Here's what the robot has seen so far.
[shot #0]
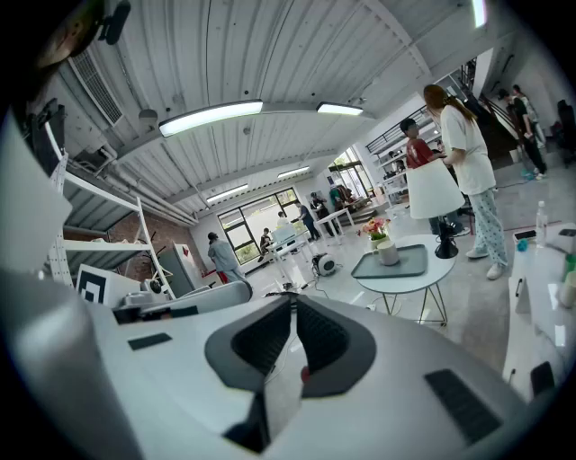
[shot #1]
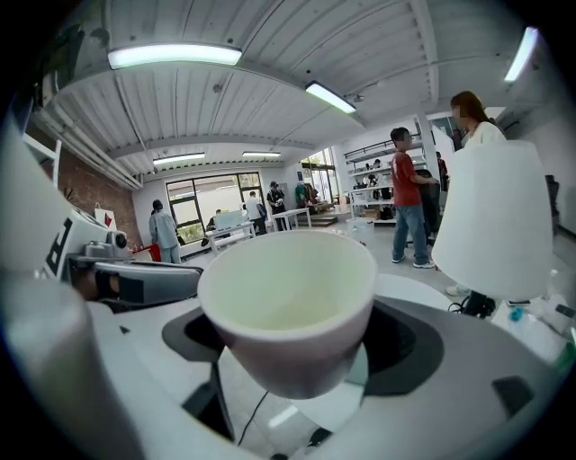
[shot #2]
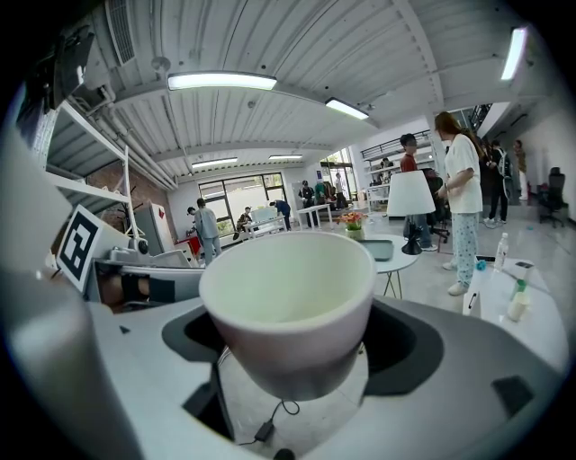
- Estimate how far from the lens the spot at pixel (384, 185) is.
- 3.07 metres
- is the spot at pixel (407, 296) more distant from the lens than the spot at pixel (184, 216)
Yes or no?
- No
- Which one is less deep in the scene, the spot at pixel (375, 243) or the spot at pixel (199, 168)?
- The spot at pixel (375, 243)
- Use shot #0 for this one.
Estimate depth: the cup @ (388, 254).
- 0.52 metres
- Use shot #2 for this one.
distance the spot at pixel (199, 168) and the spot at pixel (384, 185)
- 5.55 metres
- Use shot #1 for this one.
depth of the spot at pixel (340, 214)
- 4.33 metres
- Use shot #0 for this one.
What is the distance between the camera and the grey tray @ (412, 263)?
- 0.44 metres
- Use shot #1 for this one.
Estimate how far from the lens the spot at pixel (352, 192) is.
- 3.29 metres
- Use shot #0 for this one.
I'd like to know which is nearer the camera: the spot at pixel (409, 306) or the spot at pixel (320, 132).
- The spot at pixel (409, 306)
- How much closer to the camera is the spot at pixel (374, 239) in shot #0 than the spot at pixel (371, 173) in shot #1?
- 2.25 metres
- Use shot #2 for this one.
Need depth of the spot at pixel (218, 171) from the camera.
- 4.30 metres
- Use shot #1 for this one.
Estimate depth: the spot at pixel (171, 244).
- 1.83 metres
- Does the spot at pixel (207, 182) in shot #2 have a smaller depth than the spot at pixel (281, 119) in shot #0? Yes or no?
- No
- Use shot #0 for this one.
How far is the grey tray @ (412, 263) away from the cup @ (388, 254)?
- 0.11 metres
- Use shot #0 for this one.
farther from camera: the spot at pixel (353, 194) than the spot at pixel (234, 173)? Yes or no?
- Yes
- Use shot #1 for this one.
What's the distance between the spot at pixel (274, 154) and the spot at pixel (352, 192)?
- 2.37 metres
